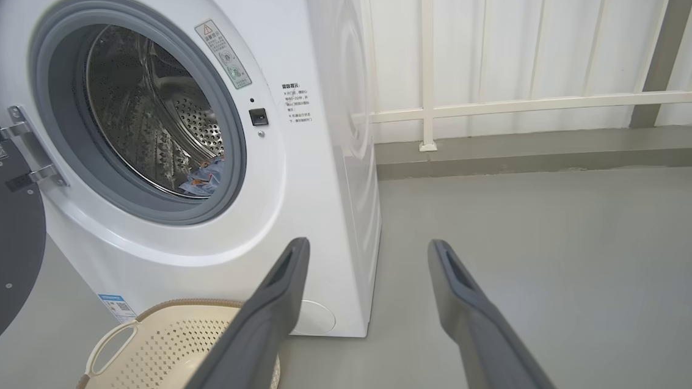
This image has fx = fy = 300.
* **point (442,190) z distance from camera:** 1058 mm
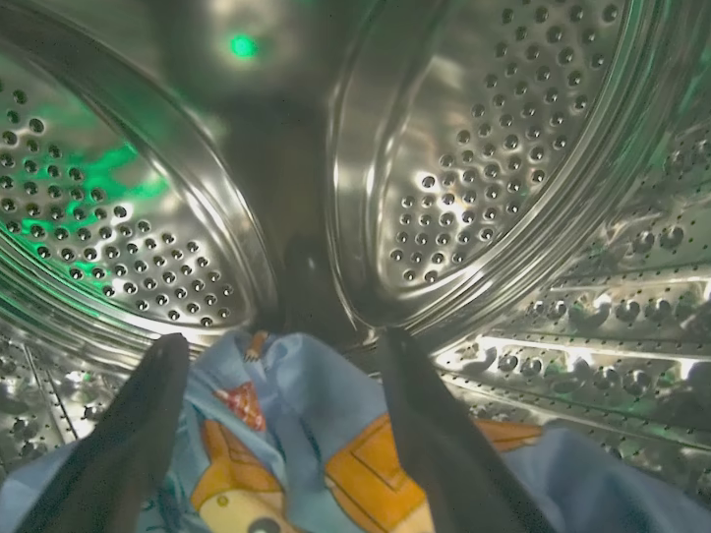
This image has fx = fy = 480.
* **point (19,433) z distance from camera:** 276 mm
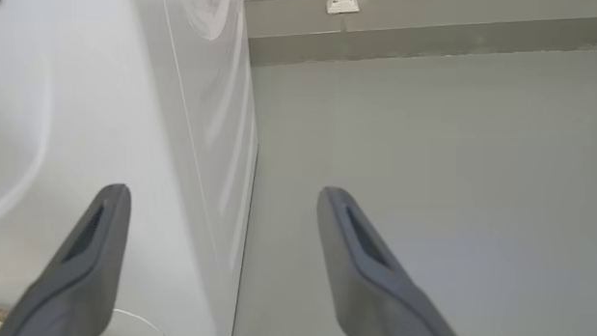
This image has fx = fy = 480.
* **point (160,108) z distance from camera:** 306 mm
